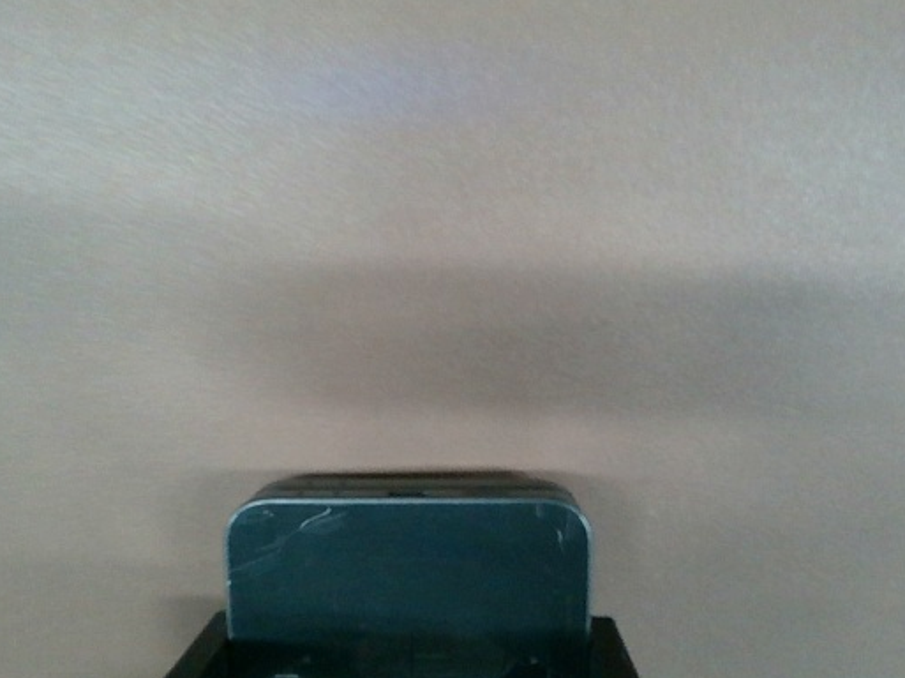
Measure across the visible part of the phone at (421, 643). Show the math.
Physical span ≈ 7.1 cm
Edge pixels: (231, 643), (586, 643)
Span in the image = 586 − 231 = 355 px
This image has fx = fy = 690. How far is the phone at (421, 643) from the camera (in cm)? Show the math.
Distance from the camera = focal length × physical span ÷ span in the image = 690 × 7.1 ÷ 355 = 13.8 cm
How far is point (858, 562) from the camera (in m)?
0.164
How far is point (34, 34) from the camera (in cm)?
12.7
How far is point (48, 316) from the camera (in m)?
0.139
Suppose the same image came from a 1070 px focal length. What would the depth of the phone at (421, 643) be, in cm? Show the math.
Distance from the camera = focal length × physical span ÷ span in the image = 1070 × 7.1 ÷ 355 = 21.4 cm
